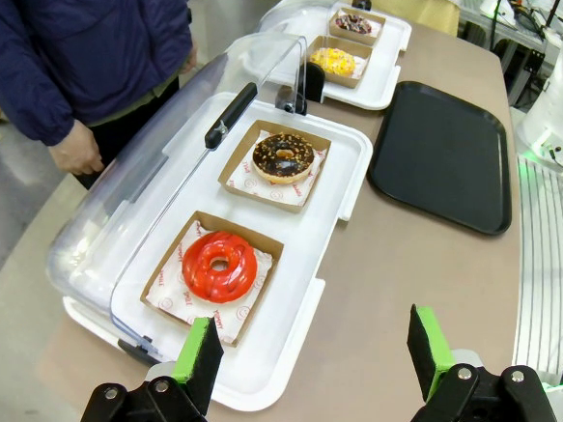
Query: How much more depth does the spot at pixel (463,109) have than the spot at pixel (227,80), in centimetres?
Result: 29.0 cm
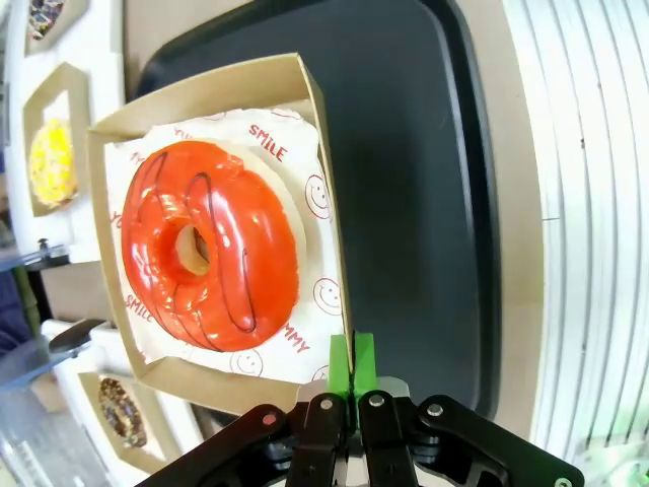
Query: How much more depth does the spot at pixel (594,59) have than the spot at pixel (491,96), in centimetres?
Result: 4.4 cm
